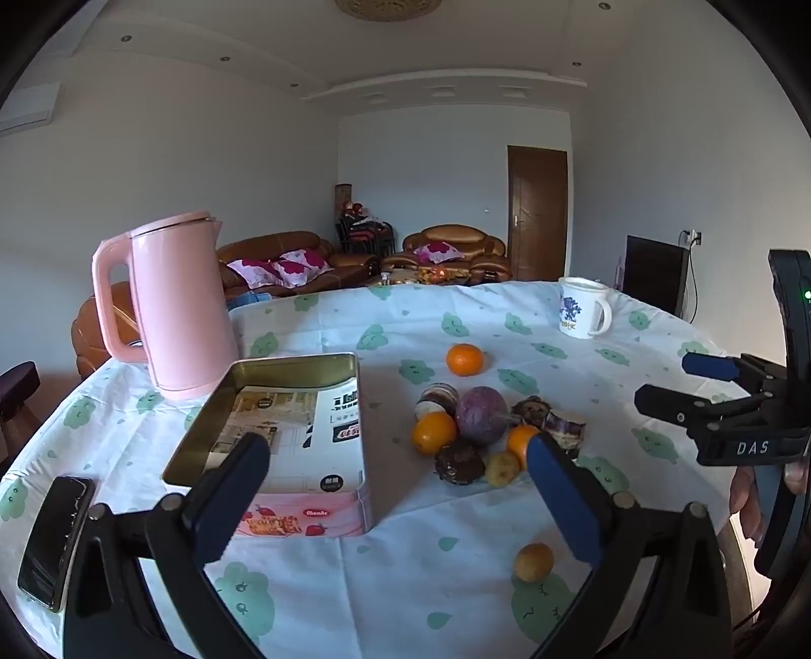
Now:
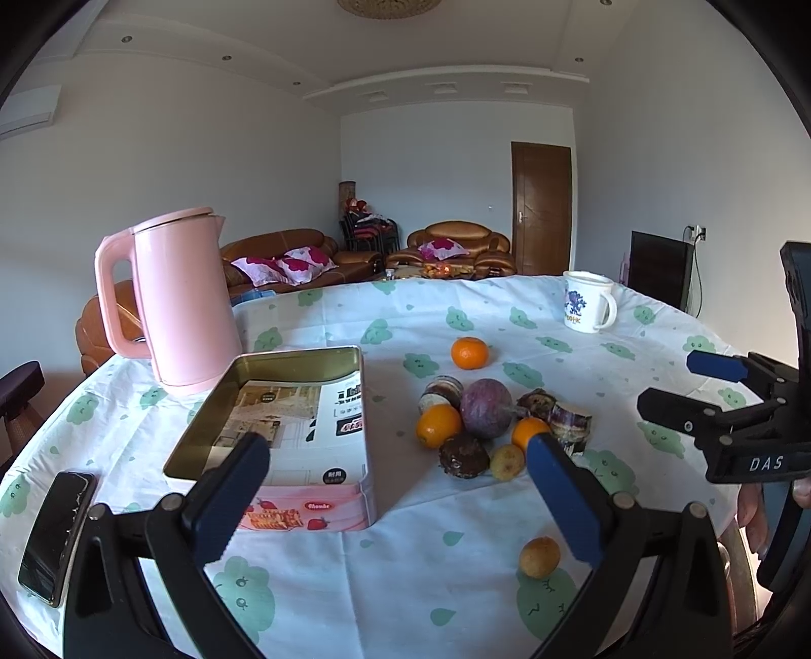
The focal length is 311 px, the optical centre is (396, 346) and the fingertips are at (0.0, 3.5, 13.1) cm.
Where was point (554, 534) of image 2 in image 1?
[549, 539]
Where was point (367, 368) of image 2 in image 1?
[363, 374]
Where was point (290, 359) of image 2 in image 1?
[287, 365]
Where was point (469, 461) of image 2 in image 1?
[464, 467]
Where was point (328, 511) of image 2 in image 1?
[326, 517]
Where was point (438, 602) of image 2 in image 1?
[435, 606]
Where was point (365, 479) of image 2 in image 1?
[363, 486]
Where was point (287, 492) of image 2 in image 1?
[285, 499]
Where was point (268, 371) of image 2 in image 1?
[265, 376]
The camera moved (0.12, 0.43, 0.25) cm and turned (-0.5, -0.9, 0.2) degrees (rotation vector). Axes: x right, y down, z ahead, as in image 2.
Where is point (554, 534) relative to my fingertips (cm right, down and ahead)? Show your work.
Match in image 1: (549, 539)
Lens distortion: too large to triangulate
Depth ≈ 16.1 cm
Right of the camera ≈ 10.6 cm
Down from the camera ≈ 12.7 cm
Offset = (right, down, depth) - fingertips = (10.6, 12.7, 16.1) - (0.0, 3.5, 13.1) = (10.6, 9.2, 3.0) cm
Would the fingertips close on that exact spot? no
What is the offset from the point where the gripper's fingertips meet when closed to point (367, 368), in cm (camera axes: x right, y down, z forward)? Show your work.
Match in image 1: (363, 374)
Lens distortion: small
Without the rotation = (363, 374) rotated by (0.5, 0.9, -0.2) degrees = (368, 371)
Parallax in y = 371 - 368 = 3 px, too small to triangulate
Depth ≈ 39.2 cm
Right of the camera = (x - centre x) · depth / focal length = (367 - 396) · 39.2 / 311 = -3.7 cm
Down from the camera = (y - centre y) · depth / focal length = (368 - 346) · 39.2 / 311 = 2.8 cm
Offset = (right, down, depth) - fingertips = (-3.7, 2.8, 39.2) - (0.0, 3.5, 13.1) = (-3.7, -0.7, 26.1) cm
Would the fingertips close on that exact spot? no
